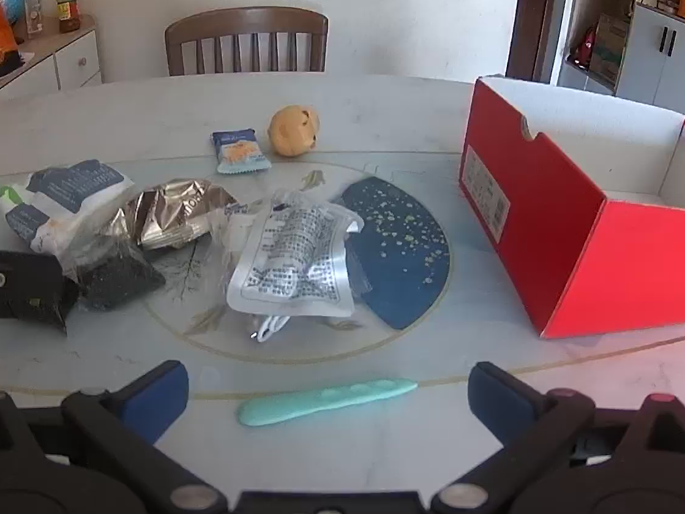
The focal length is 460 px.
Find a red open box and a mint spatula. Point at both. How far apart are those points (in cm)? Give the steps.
Red open box: pixel (617, 233), depth ≈ 21.1 cm
Mint spatula: pixel (326, 402), depth ≈ 23.2 cm
Difference across the image ≈ 18.0 cm
Depth difference = 23.2 − 21.1 = 2.1 cm
Straight-line distance = √(difference across the image² + depth difference²) = √(18.0² + 2.1²) = 18.1 cm
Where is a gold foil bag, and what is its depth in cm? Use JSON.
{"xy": [176, 215], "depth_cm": 30.8}
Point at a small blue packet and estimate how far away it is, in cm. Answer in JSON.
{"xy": [239, 152], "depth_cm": 42.3}
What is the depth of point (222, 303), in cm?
28.7
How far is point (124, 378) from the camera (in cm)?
23.9
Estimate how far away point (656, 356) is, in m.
0.260
